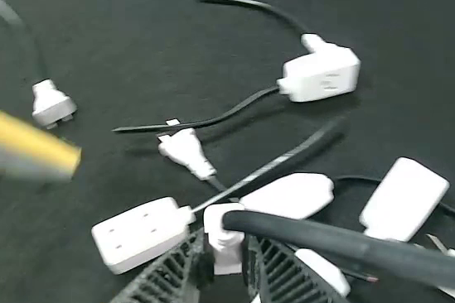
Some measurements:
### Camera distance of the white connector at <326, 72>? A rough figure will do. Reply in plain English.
The white connector at <326, 72> is at a depth of 28 cm.

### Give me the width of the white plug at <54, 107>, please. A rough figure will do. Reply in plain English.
Measured across, the white plug at <54, 107> comes to 3 cm.

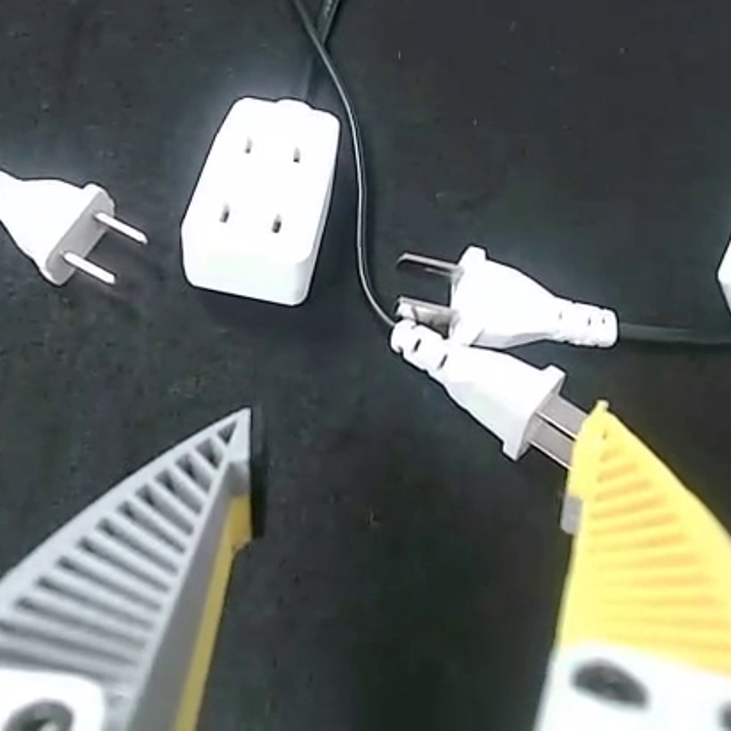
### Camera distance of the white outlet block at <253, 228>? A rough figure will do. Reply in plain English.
The white outlet block at <253, 228> is at a depth of 18 cm.

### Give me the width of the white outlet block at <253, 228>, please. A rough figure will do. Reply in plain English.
Measured across, the white outlet block at <253, 228> comes to 3 cm.

